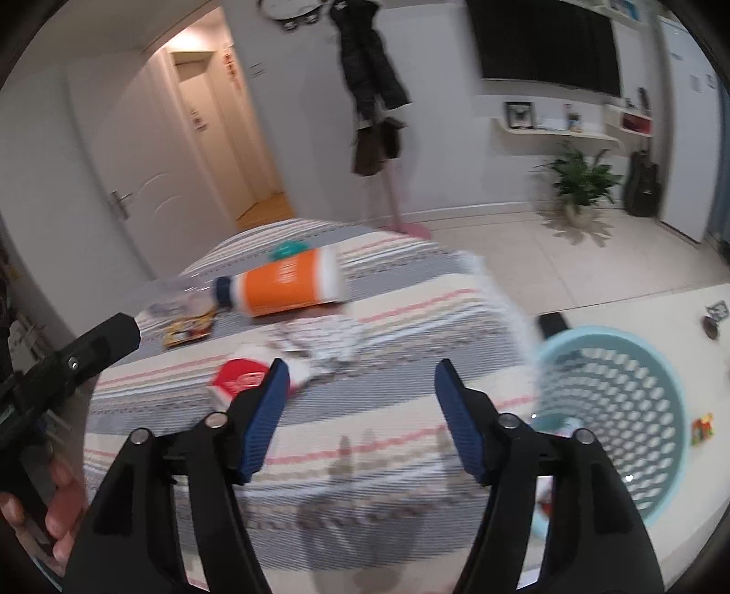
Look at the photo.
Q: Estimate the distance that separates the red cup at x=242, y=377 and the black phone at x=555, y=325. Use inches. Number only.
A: 25.4
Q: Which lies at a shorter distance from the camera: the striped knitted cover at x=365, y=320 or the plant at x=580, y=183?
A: striped knitted cover
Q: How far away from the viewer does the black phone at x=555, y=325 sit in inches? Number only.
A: 21.6
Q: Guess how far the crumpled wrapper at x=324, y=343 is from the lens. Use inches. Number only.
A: 9.8
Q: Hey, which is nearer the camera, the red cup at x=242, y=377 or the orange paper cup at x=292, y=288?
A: red cup
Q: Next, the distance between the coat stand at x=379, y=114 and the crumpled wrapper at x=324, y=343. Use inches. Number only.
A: 49.3
